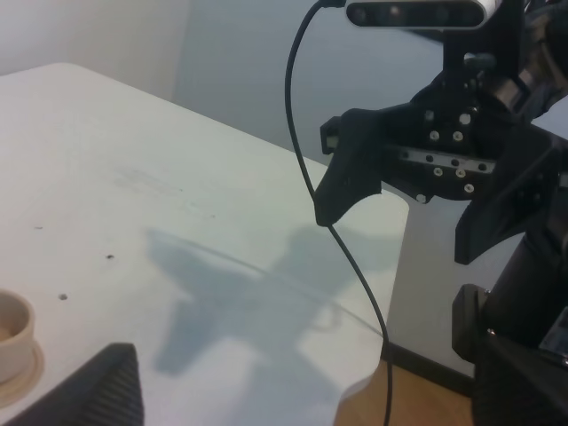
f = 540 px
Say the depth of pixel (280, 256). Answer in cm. Roughly 58.1 centimetres.
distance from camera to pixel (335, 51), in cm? Estimated at 118.8 centimetres.
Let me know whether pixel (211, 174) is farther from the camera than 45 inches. Nope.
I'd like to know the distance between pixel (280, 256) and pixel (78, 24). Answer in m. About 0.608 metres, straight-line.
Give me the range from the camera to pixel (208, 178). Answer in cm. 68.4 centimetres or so.
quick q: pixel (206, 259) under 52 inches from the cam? Yep.
